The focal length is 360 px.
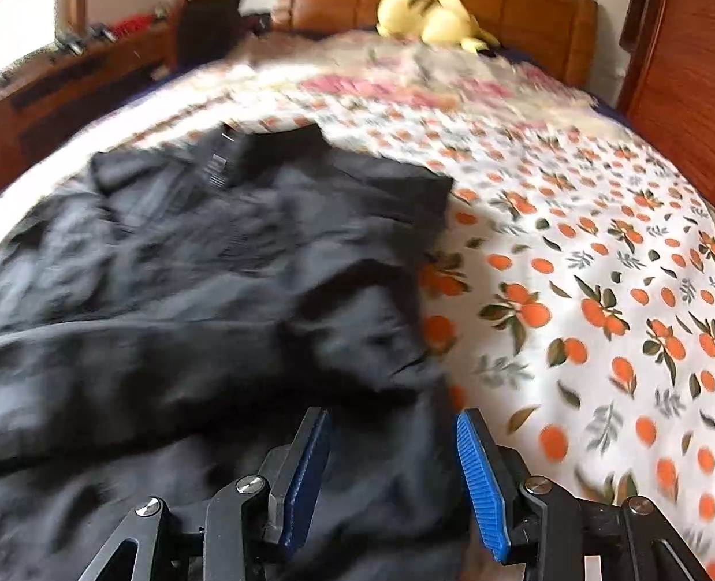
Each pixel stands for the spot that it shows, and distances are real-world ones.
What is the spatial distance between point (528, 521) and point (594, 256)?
239mm

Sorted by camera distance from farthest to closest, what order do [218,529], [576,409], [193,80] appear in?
[193,80] → [576,409] → [218,529]

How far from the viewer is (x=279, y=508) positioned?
65mm

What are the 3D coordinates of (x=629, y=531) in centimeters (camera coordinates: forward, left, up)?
(4.4, -5.6, -4.9)

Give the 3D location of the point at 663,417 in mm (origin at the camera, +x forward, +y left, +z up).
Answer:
(130, -166, -65)

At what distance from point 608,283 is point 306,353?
0.688 ft

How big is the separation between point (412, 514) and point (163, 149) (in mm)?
412

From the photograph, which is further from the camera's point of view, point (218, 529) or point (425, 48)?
point (425, 48)

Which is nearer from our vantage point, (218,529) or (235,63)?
(218,529)

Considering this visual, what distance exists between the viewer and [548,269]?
0.715ft

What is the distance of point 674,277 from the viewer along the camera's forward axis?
0.676ft

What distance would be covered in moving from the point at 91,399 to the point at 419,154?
1.155ft

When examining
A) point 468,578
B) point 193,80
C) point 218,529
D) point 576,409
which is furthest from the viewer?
point 193,80

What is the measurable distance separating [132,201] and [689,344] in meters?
0.463

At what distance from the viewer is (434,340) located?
0.182 meters

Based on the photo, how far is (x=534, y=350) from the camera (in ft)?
0.559

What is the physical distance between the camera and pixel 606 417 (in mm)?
137

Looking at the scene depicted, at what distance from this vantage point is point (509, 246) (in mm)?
237

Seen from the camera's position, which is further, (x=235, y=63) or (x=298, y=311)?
(x=235, y=63)

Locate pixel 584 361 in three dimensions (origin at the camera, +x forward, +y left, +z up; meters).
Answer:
(0.162, -0.123, -0.037)

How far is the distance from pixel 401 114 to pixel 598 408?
447 millimetres

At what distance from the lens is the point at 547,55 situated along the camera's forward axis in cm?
106.4

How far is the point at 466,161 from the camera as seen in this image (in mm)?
345
